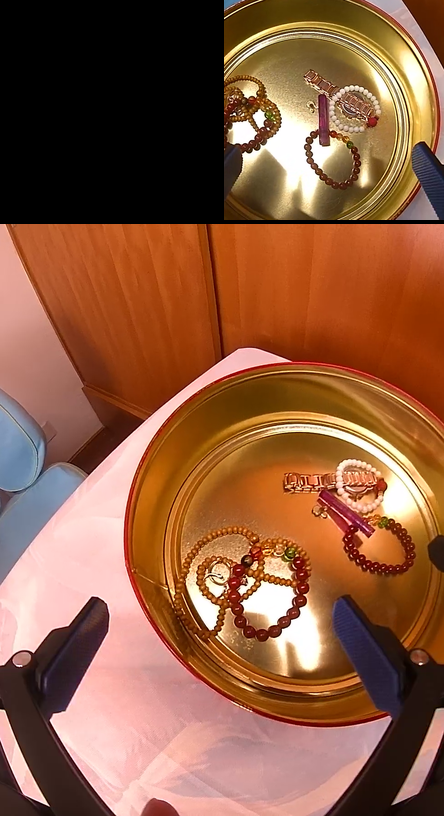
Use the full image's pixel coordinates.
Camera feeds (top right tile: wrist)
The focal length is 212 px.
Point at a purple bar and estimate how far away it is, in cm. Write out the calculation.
Location: (323, 122)
Endpoints: (322, 94), (324, 146)
Size in the image = √((324 - 322)² + (146 - 94)²) = 52 px
True size ≈ 6.2 cm
Distance = focal length × true size / size in the image = 212 × 6.2 / 52 = 25.3 cm
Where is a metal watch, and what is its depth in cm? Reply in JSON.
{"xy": [317, 78], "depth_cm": 26.8}
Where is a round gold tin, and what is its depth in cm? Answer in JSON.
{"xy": [423, 105], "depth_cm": 19.9}
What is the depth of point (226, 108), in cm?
24.5
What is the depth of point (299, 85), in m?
0.267
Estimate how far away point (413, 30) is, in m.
0.304
